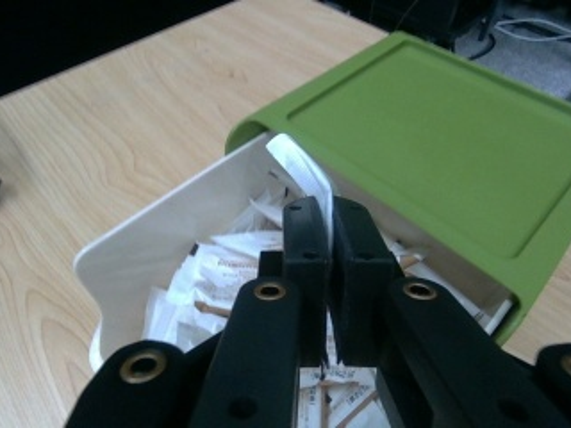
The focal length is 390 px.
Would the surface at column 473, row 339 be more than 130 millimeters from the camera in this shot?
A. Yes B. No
B.
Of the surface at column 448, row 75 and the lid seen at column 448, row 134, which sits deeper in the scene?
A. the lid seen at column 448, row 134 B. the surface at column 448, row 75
B.
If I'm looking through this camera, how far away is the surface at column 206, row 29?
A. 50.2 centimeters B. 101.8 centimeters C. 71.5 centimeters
A.
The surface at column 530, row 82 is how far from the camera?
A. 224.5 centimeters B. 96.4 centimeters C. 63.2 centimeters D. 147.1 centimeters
D.
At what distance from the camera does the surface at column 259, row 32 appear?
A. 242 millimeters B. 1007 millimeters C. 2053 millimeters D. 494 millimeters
D.
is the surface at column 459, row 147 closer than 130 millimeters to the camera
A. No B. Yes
A.
